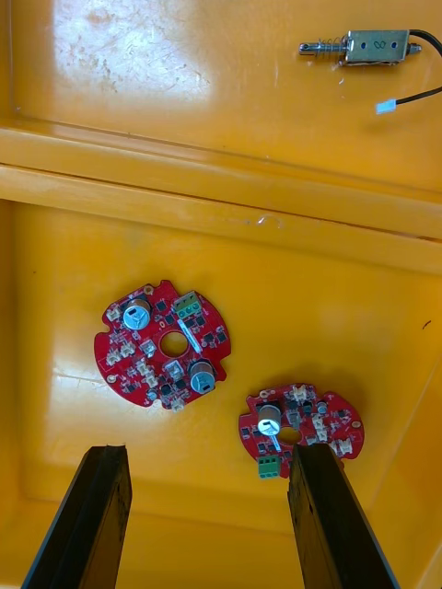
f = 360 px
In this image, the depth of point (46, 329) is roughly twenty-six centimetres.
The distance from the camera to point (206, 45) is nineteen centimetres.
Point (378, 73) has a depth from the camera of twenty centimetres.
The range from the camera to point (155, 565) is twenty-nine centimetres.
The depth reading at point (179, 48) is twenty centimetres.
